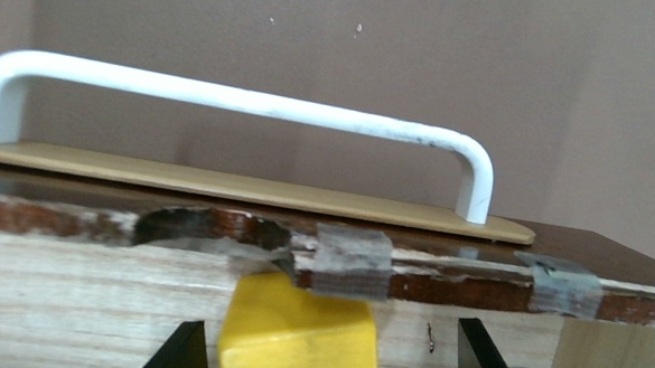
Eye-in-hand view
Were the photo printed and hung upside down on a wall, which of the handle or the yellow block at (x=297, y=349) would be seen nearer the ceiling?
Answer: the yellow block
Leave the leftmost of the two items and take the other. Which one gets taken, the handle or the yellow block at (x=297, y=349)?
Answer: the yellow block
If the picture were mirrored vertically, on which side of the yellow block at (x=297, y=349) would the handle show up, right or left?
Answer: left
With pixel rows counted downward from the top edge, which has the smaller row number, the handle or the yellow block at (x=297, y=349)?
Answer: the handle
